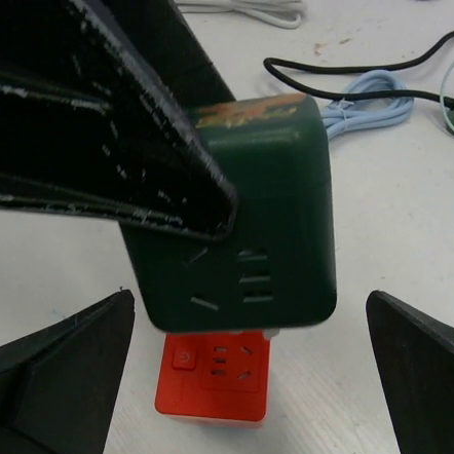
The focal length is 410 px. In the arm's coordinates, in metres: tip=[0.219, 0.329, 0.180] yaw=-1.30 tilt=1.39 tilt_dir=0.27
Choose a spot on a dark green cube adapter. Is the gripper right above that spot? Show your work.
Dark green cube adapter: pixel (264, 277)
Spot straight below the gripper: (249, 301)
Offset right in the picture: about 0.005 m
Offset up in the picture: about -0.013 m, after correcting for the viewing angle (in raw pixels, the point is above the landing spot)
Picture right, in the arm's axes = (cos(yaw), sin(yaw)) = (cos(-1.30), sin(-1.30)) = (0.267, -0.964)
Picture up, in the arm's axes = (-sin(yaw), cos(yaw)) = (0.964, 0.267)
Move = offset right * picture right + offset up * picture up = 0.005 * (0.267, -0.964) + (-0.013) * (0.964, 0.267) = (-0.011, -0.008) m
Target = tip + move = (0.219, 0.329) + (-0.011, -0.008) = (0.208, 0.321) m
Length of the move = sqrt((-0.011)^2 + (-0.008)^2) = 0.014 m
Lined up (within 0.02 m)? 0.014 < 0.02, so yes
